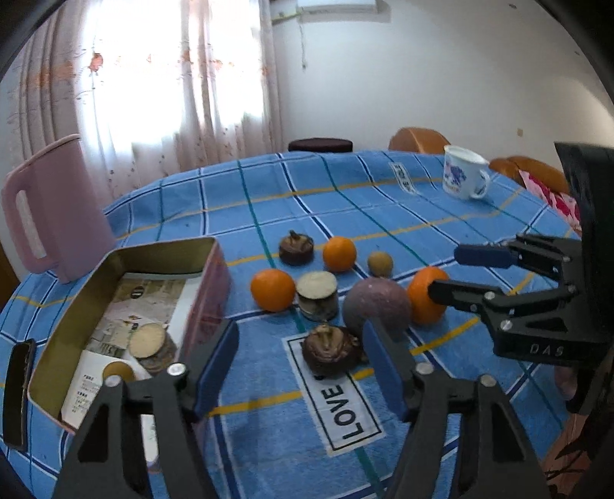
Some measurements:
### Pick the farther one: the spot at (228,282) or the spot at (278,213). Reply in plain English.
Probably the spot at (278,213).

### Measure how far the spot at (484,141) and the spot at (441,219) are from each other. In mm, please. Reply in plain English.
Somewhere around 2667 millimeters.

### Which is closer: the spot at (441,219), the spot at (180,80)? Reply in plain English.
Going with the spot at (441,219).

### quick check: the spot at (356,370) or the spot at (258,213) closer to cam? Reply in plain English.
Going with the spot at (356,370).

